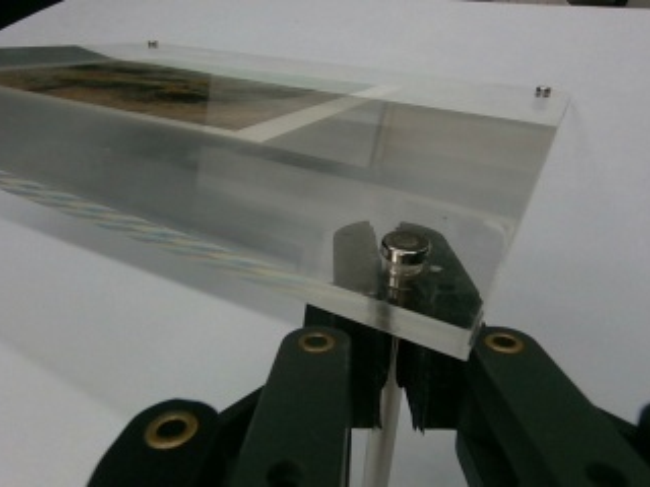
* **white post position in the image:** (378, 435)
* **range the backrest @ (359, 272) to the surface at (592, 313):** backrest not found
